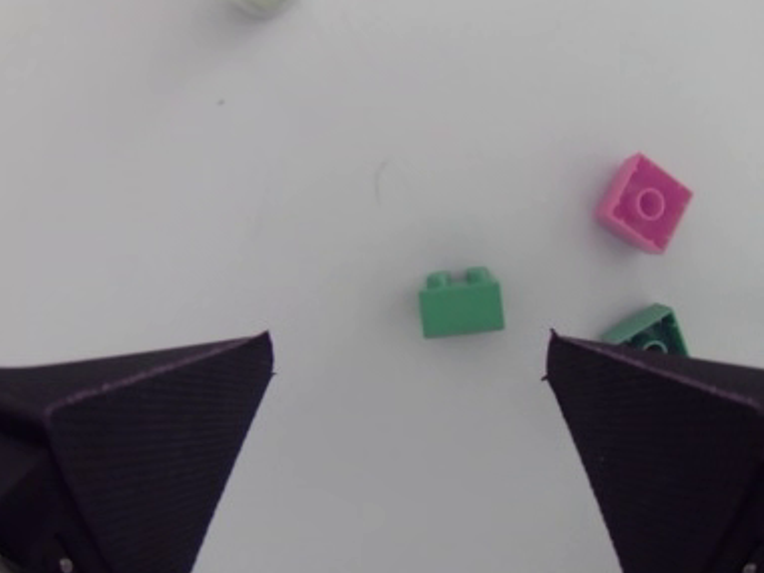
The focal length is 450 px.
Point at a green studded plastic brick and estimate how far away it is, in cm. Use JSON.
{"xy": [460, 303], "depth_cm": 16.9}
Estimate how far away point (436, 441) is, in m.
0.199
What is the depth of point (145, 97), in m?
0.222
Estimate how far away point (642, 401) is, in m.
0.066
